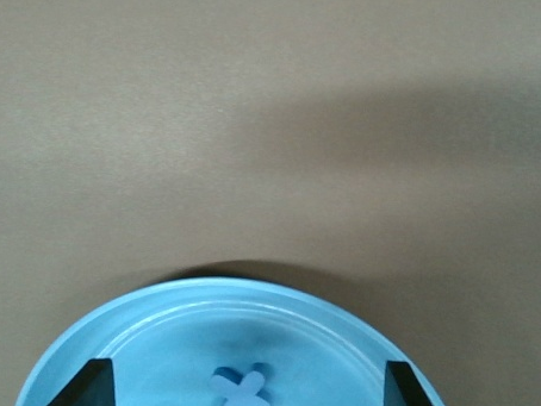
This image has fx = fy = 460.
1. How far apart, point to point, are the spot at (348, 63) and the spot at (303, 332) (centimetres)? No need to be exact. Say it as you would aloud.
eleven centimetres
2. Could you tell me how far apart the spot at (524, 218) and the spot at (76, 193) really are (centimetres)? No need to be exact. Say it as you would aloud.
nineteen centimetres
3. Tell me the distance from the viewpoint to the spot at (508, 387). In centimetres, please. No need to be exact. Say it as you would aloud.
twenty centimetres
